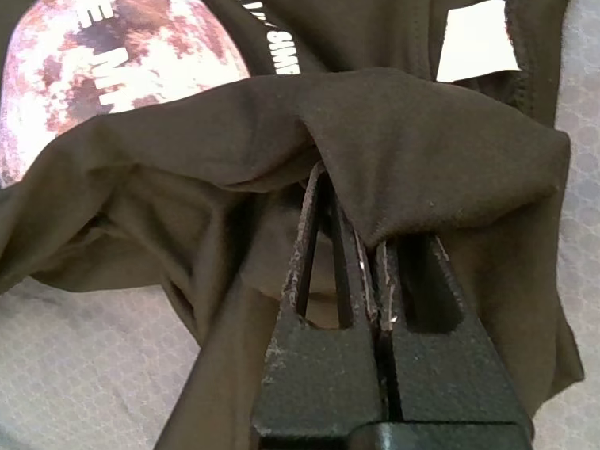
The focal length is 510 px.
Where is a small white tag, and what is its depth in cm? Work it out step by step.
Position in the image: (479, 55)
Edges: (465, 7), (478, 75)
Apparent span = sqrt((478 - 465)**2 + (75 - 7)**2) = 69 px
Physical span ~ 2.4 cm
Distance = focal length * physical span / apparent span = 510 * 2.4 / 69 = 17.7 cm
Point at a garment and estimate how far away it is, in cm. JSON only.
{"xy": [24, 11], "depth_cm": 23.3}
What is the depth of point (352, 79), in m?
0.14
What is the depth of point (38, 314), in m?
0.26
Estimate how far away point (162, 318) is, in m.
0.23
